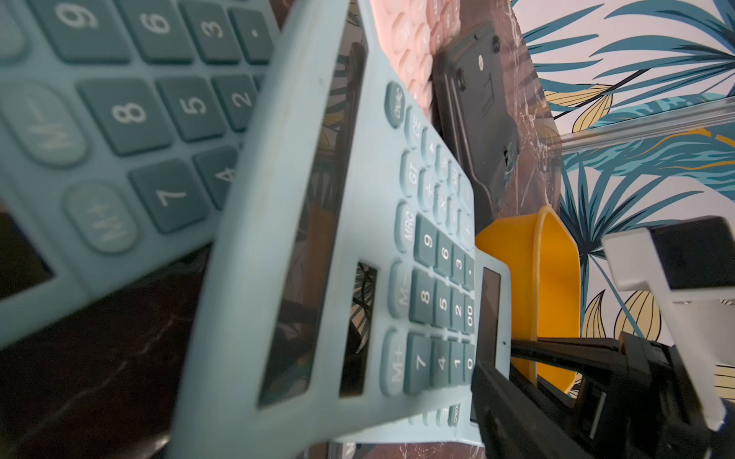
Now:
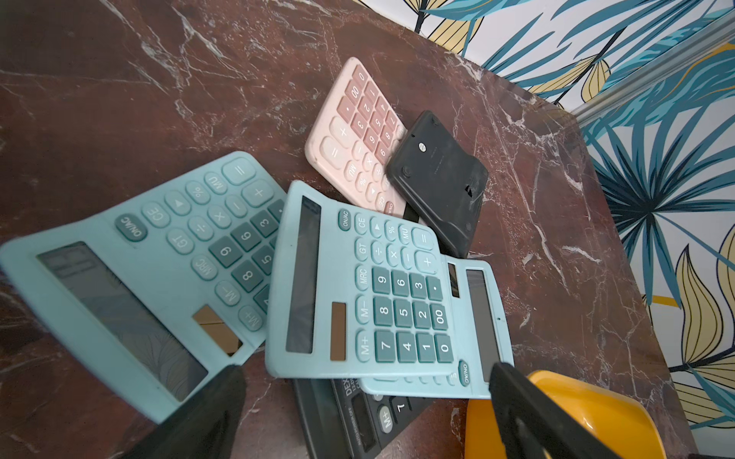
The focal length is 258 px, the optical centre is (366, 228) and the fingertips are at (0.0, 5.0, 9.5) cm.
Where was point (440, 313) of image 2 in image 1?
[471, 311]
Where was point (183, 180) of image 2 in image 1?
out of view
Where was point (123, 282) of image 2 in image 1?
out of view
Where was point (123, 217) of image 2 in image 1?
out of view
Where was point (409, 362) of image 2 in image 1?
[438, 387]
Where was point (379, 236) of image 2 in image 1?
[430, 164]
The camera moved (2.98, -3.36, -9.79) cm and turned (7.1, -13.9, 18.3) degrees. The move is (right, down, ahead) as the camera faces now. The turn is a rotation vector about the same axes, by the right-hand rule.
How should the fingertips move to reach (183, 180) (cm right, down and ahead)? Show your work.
Same point in image 1: out of view, so can't triangulate
Estimated depth ≈ 18.2 cm
Right of the camera ≈ -13.0 cm
Down from the camera ≈ -3.2 cm
Offset = (right, down, depth) - fingertips = (-13.0, -3.2, 18.2) - (0.0, 5.0, 9.5) = (-13.0, -8.2, 8.7) cm
Between the fingers? no
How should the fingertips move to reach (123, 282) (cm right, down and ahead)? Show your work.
Same point in image 1: out of view, so can't triangulate
Estimated depth ≈ 14.3 cm
Right of the camera ≈ -13.6 cm
Down from the camera ≈ 2.8 cm
Offset = (right, down, depth) - fingertips = (-13.6, 2.8, 14.3) - (0.0, 5.0, 9.5) = (-13.6, -2.2, 4.8) cm
Between the fingers? no
